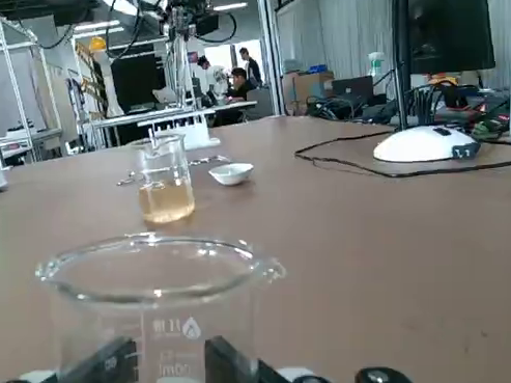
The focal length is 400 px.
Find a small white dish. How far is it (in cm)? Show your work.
Position in the image: (232, 173)
Opposite edges: (209, 174), (250, 174)
Span in pixels = 250 − 209 = 41 px
True span ≈ 6.3 cm
Depth = focal length × true span ÷ span in pixels = 400 × 6.3 ÷ 41 = 61.5 cm
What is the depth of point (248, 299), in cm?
10.7
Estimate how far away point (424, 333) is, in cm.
21.8
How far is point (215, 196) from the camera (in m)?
0.59
